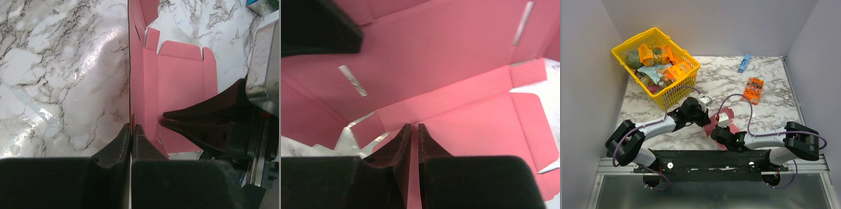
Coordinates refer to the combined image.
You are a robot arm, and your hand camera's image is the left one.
Depth of the plain pink thin-card paper box at x=183, y=87 from the viewer? Use m.
=> 0.250 m
Which one is closer up, the spot at pixel x=99, y=51 or the spot at pixel x=6, y=118?
=> The spot at pixel x=6, y=118
What depth does the camera see the spot at pixel x=66, y=21 at? Use m.
=> 0.199 m
How far into the scene is the spot at pixel x=18, y=38, counting from the camera? Use m.
=> 0.180 m
